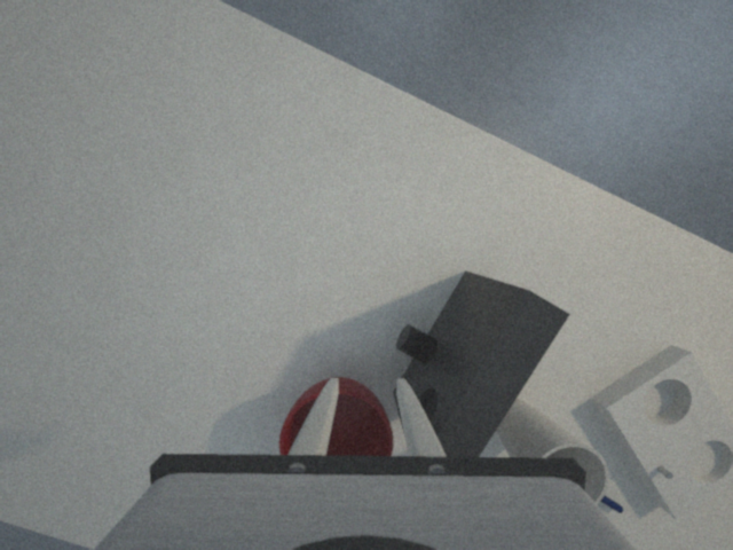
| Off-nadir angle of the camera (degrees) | 8 |
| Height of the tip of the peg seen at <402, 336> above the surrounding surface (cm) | 3.0 |
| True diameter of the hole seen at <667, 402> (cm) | 5.2 |
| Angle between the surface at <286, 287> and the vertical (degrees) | 90 |
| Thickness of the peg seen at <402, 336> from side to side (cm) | 2.6 |
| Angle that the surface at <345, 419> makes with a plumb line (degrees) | 90 |
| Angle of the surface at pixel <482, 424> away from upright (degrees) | 90 |
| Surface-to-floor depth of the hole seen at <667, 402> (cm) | 1.7 |
